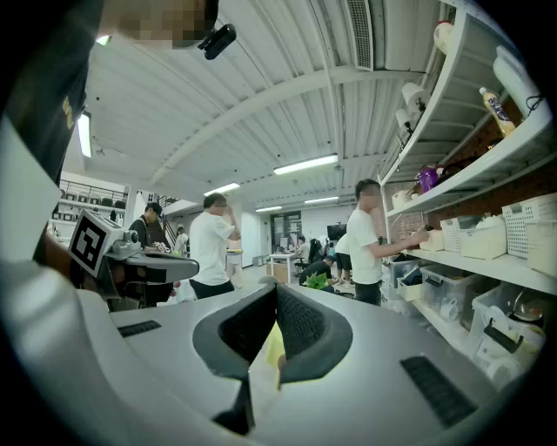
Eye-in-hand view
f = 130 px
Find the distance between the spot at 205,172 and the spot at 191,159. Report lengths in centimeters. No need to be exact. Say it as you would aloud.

Sixty-three centimetres

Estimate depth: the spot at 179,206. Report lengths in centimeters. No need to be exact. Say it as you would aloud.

Five hundred twenty-nine centimetres

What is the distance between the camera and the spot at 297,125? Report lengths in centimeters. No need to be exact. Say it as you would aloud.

One hundred eighty-two centimetres

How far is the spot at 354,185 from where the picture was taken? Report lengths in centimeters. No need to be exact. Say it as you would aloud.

Four hundred thirty-five centimetres

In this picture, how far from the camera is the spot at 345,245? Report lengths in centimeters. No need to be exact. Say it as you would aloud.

Two hundred seventy-three centimetres

